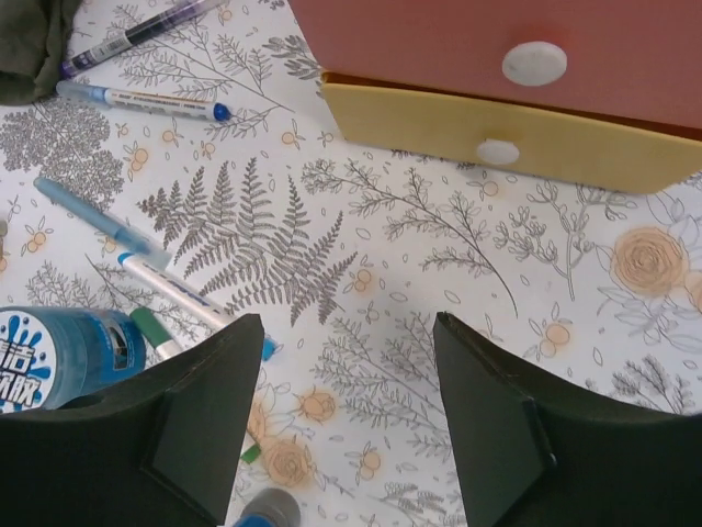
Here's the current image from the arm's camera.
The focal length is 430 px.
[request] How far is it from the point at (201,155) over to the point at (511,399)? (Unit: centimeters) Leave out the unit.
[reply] 27.4
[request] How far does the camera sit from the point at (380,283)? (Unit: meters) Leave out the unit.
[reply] 0.266
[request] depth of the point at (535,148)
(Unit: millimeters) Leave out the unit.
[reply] 220
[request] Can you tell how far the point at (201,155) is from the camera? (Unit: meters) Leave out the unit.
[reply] 0.296
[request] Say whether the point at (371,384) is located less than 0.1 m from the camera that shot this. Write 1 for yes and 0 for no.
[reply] 0
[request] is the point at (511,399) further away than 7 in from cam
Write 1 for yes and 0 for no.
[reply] 0
